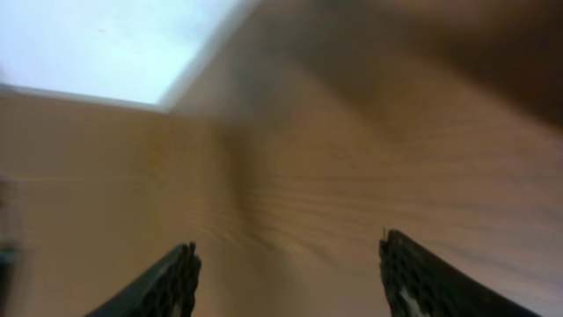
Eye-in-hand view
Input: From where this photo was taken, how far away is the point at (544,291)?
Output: Measured from the camera, the point at (544,291) is 14.0 centimeters away.
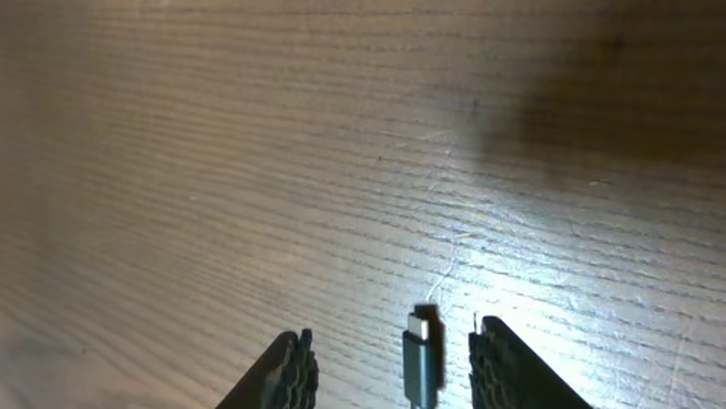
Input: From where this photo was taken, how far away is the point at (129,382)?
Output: Measured from the camera, the point at (129,382) is 23.9 centimeters away.
